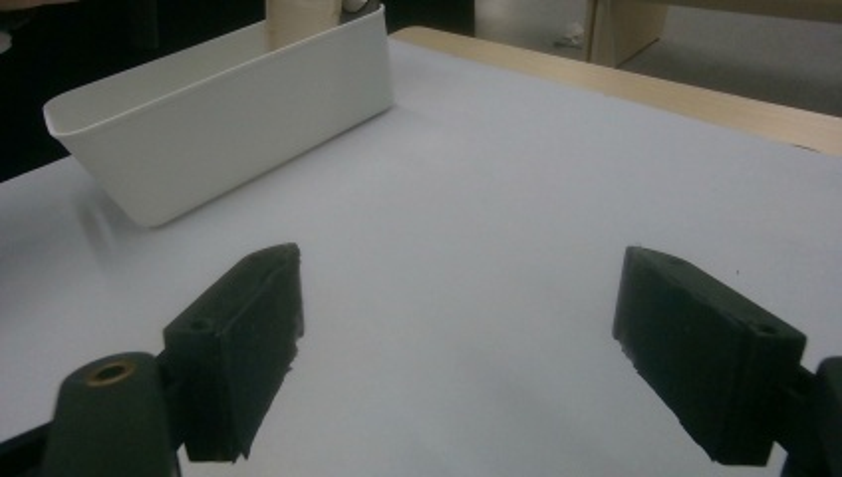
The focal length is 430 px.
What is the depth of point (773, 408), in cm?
6.5
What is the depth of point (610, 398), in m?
0.201
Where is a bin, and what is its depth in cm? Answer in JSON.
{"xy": [227, 120], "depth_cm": 34.0}
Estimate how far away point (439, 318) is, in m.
0.249
